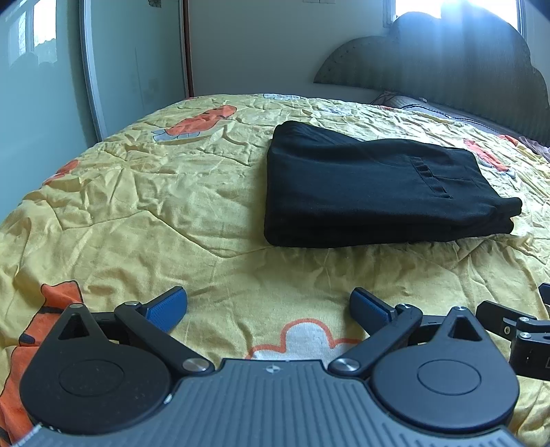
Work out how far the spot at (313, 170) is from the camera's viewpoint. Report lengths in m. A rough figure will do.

0.22 m

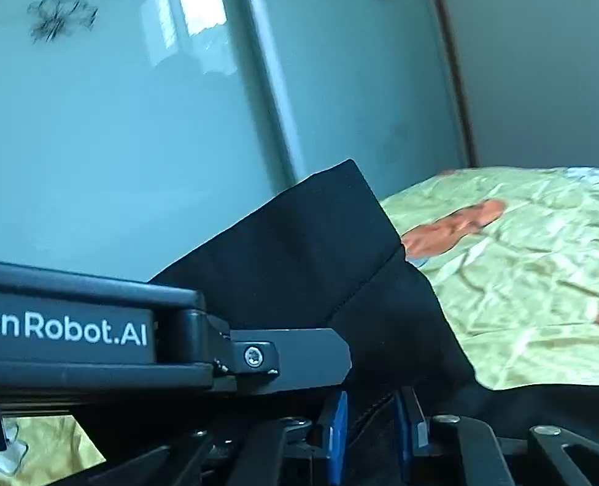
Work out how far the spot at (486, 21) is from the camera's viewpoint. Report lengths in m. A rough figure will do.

1.35 m

